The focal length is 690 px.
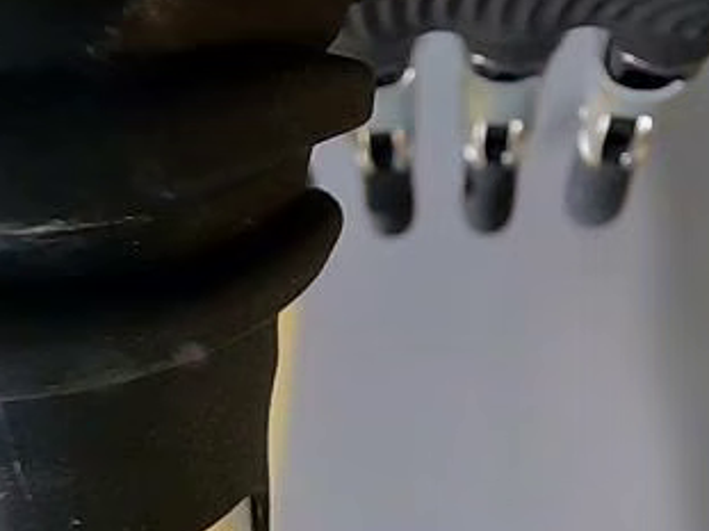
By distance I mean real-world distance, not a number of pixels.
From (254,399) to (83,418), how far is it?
0.018 metres

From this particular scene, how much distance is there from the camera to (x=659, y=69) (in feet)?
0.404

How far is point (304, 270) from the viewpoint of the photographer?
0.228 feet

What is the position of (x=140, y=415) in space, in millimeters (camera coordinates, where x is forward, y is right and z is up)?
(66, -20, -14)

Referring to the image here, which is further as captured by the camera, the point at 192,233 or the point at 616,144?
the point at 616,144

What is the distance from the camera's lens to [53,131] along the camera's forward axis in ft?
0.162

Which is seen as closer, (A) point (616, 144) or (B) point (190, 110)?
(B) point (190, 110)

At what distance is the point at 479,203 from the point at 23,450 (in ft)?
0.548

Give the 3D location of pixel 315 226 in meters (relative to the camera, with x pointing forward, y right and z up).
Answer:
(0.072, -0.004, 0.004)

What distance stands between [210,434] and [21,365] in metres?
0.021

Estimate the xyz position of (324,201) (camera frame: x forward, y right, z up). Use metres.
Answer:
(0.076, -0.003, 0.007)

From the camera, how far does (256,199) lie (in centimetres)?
6.5

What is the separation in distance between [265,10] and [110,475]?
0.046 meters

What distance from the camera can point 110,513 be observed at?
7.0cm

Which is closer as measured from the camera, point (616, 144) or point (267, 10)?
point (267, 10)

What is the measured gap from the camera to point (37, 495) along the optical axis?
6.6 cm

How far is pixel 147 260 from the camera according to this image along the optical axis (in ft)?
0.199

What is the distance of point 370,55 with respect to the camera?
0.370 feet

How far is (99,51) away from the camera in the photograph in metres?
0.049
